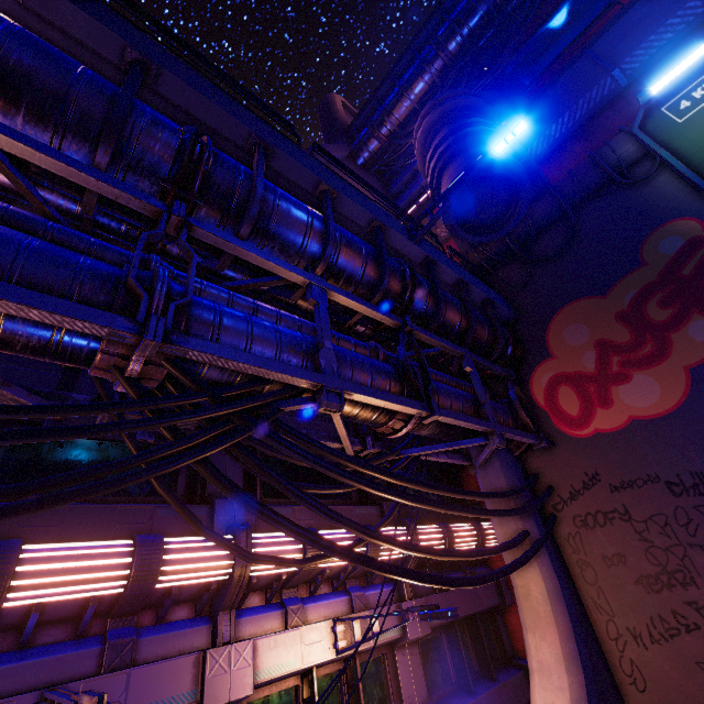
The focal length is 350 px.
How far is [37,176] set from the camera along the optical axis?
4.77 meters

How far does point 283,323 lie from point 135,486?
4.55 metres

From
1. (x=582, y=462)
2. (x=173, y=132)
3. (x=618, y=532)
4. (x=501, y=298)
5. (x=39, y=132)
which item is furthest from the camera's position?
(x=501, y=298)

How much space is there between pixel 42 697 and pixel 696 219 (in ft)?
53.0

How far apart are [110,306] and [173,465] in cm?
196

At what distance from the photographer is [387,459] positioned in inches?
310

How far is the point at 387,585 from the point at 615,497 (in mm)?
6366

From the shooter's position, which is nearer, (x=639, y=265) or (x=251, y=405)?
(x=251, y=405)

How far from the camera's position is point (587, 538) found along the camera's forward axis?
923 cm

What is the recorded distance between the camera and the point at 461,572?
11617 mm

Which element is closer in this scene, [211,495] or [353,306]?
[353,306]

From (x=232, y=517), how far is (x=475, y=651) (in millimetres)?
8899

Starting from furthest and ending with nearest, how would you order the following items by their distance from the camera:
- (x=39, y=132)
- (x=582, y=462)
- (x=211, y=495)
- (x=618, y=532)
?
(x=582, y=462) → (x=618, y=532) → (x=211, y=495) → (x=39, y=132)

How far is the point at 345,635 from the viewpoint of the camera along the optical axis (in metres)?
7.77

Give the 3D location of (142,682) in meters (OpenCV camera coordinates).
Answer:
(-3.21, 5.06, 5.39)

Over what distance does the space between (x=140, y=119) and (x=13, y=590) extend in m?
6.61

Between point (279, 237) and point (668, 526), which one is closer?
point (279, 237)

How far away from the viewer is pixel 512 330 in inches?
488

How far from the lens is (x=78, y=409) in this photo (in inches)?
139

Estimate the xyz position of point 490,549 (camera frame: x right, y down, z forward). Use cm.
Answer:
(293, 419, 746)

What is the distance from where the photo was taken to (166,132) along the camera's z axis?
5.10m

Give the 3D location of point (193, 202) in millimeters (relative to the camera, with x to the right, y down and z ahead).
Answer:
(-2413, -2263, 5344)

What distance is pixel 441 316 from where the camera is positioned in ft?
28.5
